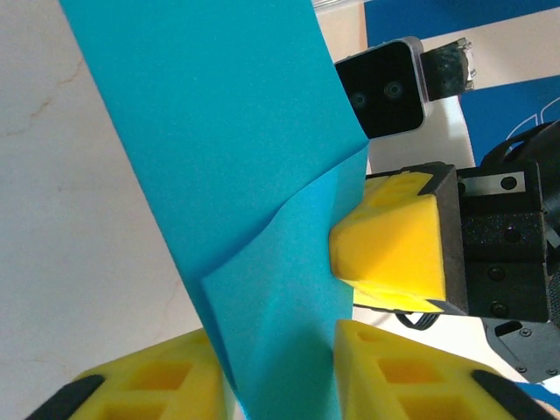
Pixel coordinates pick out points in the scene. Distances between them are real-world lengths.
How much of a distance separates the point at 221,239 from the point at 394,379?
0.05 m

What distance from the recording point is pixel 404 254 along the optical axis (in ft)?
0.35

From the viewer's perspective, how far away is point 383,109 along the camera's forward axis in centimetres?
17.0

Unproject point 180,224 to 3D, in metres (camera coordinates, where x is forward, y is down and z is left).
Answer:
(0.067, 0.003, 0.020)

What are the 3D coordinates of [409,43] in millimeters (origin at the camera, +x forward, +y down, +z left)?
(154, -75, -58)

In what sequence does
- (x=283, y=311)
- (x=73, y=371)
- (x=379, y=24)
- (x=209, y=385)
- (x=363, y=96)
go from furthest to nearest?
(x=379, y=24)
(x=73, y=371)
(x=363, y=96)
(x=283, y=311)
(x=209, y=385)

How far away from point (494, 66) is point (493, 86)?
3.4 cm

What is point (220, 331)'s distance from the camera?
69mm

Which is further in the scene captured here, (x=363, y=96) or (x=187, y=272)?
(x=363, y=96)

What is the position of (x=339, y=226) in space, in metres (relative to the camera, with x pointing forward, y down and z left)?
(0.108, 0.005, -0.018)

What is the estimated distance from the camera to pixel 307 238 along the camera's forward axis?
0.10 metres

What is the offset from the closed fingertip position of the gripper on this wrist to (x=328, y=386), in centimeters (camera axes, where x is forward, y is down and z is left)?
(0.1, 1.4, -1.2)

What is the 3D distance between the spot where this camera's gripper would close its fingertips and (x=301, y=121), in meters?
0.06

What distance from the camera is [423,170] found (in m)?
0.14

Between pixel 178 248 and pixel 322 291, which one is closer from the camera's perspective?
pixel 178 248

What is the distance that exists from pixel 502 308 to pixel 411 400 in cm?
10.8

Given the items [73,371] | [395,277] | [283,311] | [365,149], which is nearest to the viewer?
[283,311]

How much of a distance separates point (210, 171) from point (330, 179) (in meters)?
0.05

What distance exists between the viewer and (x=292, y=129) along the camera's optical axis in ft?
0.33

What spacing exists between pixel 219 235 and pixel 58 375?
18.9 centimetres

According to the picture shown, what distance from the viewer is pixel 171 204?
0.218 ft

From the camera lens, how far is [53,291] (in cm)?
19.6

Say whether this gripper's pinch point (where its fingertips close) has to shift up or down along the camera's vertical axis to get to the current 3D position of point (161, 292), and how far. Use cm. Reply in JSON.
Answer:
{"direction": "down", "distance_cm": 3.2}

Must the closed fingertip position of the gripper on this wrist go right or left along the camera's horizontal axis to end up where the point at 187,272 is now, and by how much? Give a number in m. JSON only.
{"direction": "left", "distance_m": 0.020}

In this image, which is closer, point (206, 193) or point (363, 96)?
point (206, 193)

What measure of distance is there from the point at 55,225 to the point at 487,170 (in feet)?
0.76

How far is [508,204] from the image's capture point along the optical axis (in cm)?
14.8
